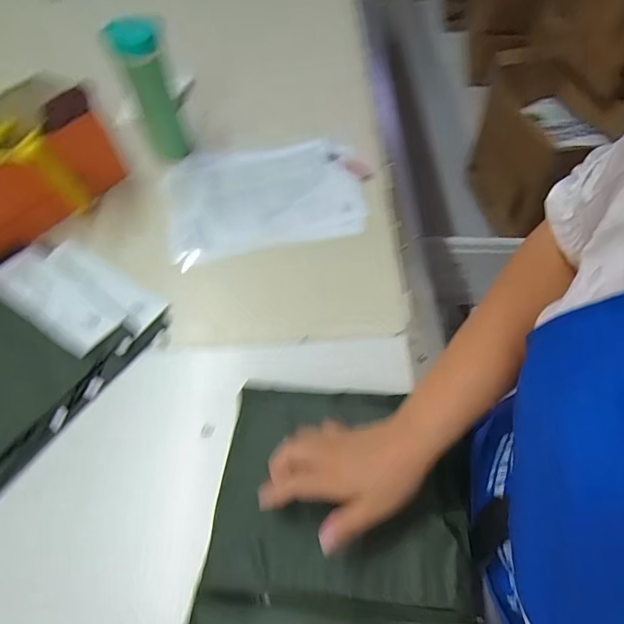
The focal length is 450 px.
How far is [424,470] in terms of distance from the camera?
1.141 feet

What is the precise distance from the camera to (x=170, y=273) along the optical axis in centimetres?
65.6

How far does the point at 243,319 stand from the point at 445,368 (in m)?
0.30

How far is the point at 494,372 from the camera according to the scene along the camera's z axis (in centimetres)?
35.0

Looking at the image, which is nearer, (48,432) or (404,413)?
(404,413)

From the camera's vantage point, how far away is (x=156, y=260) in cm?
66.8

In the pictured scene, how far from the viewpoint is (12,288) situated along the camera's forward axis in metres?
0.63

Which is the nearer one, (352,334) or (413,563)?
(413,563)

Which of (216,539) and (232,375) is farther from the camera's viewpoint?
(232,375)

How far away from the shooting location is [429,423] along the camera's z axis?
1.184 ft

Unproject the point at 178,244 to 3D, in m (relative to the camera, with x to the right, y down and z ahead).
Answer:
(-0.190, -0.095, 0.675)

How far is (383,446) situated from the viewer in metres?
0.36

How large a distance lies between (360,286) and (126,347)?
1.031ft

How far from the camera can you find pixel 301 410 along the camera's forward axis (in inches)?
18.92

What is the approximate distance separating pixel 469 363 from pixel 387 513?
0.454 ft

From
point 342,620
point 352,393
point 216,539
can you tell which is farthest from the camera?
point 352,393

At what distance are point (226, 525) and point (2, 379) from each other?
34.6 cm

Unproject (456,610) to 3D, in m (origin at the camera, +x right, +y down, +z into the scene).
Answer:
(0.119, 0.245, 0.341)

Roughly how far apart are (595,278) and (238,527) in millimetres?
358

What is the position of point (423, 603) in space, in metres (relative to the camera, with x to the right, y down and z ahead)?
(0.092, 0.241, 0.346)

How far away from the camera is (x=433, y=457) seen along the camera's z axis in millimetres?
350

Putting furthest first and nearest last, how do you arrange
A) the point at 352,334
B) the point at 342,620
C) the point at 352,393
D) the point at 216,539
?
the point at 352,334 > the point at 352,393 > the point at 216,539 > the point at 342,620

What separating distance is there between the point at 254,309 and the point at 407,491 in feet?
1.10
